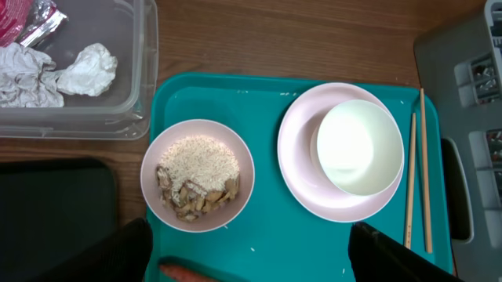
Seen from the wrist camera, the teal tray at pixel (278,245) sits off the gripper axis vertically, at 19 cm down.
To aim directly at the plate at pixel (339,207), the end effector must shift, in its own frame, down.
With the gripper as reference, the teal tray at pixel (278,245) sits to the right.
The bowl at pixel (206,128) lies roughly 21 cm from the fingertips.
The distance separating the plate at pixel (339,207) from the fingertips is 28 cm.
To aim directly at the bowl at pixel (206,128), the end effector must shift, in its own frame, down.
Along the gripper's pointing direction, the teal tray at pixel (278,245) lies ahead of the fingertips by 16 cm.
